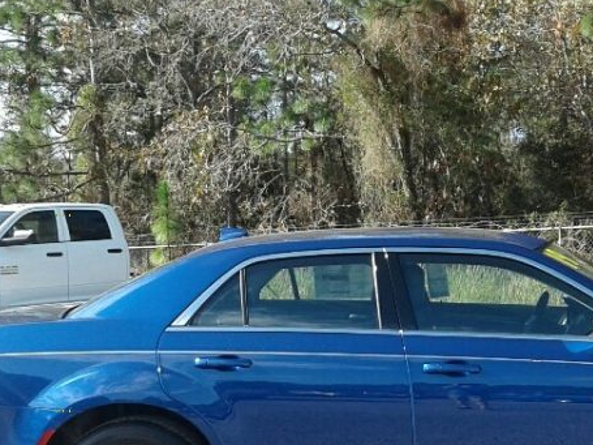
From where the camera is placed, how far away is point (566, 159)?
23.9 meters

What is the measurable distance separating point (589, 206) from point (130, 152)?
457 inches

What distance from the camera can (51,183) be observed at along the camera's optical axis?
2985cm

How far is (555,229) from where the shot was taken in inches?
704

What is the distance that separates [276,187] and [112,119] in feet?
17.5

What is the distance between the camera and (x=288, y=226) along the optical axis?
24521 millimetres

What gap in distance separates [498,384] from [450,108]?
1761cm

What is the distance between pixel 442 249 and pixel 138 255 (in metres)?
20.3

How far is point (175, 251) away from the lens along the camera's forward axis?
23.5 metres

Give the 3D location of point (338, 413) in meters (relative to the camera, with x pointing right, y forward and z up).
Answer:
(0.19, 5.22, -0.87)

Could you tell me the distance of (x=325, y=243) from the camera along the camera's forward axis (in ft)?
18.8

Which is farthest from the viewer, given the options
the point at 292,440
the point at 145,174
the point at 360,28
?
the point at 145,174

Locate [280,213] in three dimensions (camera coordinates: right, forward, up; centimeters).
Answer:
(-32, 2451, 19)

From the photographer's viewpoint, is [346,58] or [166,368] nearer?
[166,368]

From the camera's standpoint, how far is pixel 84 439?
5419mm

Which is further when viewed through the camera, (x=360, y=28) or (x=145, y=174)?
(x=145, y=174)

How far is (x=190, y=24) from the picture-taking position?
25.0m

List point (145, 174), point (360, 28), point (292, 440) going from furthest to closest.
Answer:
point (145, 174) > point (360, 28) > point (292, 440)

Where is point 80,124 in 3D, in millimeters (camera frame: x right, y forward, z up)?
(-5305, 29008, 2415)

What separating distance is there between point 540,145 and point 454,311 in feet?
61.8

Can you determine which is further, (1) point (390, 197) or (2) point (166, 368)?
(1) point (390, 197)

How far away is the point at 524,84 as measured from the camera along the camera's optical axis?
2317cm

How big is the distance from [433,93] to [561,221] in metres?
3.54
